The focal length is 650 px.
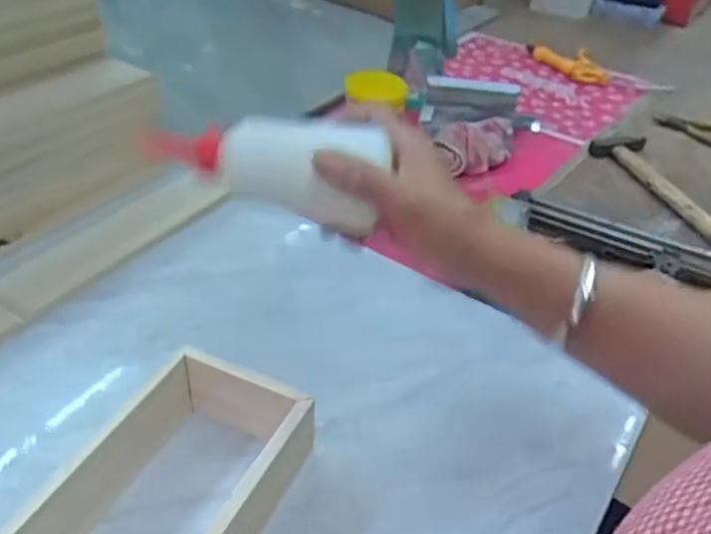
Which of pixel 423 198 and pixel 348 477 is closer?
pixel 423 198

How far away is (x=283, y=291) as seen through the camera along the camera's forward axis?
578mm

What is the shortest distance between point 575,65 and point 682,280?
1.826 ft

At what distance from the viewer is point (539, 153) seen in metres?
0.838

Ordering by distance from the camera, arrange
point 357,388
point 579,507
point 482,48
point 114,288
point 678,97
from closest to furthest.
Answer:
1. point 579,507
2. point 357,388
3. point 114,288
4. point 678,97
5. point 482,48

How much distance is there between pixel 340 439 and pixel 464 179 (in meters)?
0.405

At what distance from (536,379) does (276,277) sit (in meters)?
0.238

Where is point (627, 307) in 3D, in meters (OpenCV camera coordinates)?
(0.165, 0.024, 0.396)

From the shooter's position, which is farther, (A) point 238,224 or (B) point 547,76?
(B) point 547,76

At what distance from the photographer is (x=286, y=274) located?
0.587 m

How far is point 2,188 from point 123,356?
0.648 ft

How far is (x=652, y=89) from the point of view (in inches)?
39.80

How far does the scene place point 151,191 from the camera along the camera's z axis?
2.115 ft

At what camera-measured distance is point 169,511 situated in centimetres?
41.2

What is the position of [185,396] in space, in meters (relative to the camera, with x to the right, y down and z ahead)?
(-0.117, 0.089, 0.452)

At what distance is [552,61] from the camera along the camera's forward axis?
1.065m

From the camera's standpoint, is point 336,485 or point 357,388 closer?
point 336,485

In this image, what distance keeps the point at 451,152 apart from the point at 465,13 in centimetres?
50.6

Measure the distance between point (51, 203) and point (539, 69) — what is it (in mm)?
791

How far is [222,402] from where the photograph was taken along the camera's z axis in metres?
0.449

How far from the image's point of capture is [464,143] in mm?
771

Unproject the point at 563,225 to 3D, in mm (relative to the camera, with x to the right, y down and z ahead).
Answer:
(209, -42, 657)

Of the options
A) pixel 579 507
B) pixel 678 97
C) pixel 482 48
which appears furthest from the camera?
pixel 482 48
